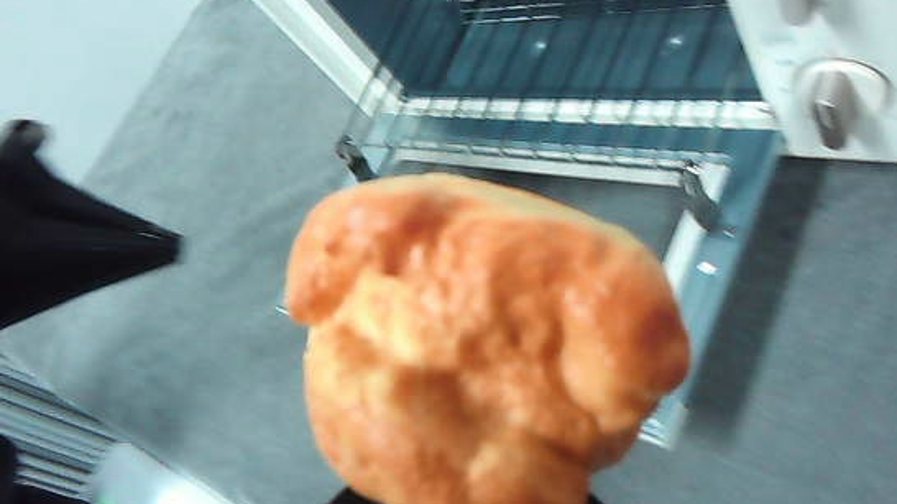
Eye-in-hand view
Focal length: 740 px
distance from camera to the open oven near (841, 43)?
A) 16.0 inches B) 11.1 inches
B
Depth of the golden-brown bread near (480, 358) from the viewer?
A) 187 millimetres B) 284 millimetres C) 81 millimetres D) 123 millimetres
C
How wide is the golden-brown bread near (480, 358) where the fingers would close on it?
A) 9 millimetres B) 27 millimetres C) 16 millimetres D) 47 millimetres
D
